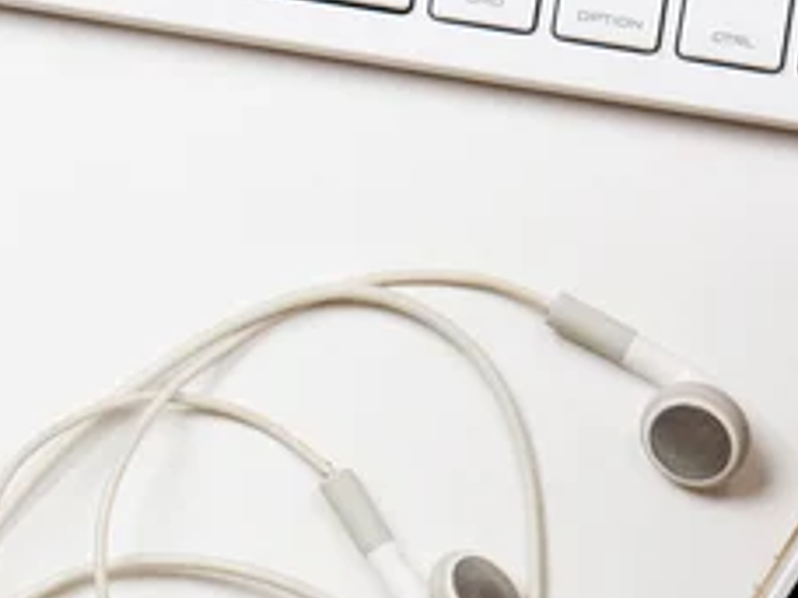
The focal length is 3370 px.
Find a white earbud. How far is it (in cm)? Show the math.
Pixel: (673, 407)
Endpoints: (568, 299), (736, 470)
Apparent span = √((736 - 568)² + (470 - 299)²) = 240 px
Real span ≈ 3.4 cm
Depth = focal length · real span / apparent span = 3370 · 3.4 / 240 = 47.7 cm
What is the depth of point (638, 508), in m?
0.479
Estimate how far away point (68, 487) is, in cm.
48.3
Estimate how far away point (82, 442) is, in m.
0.483
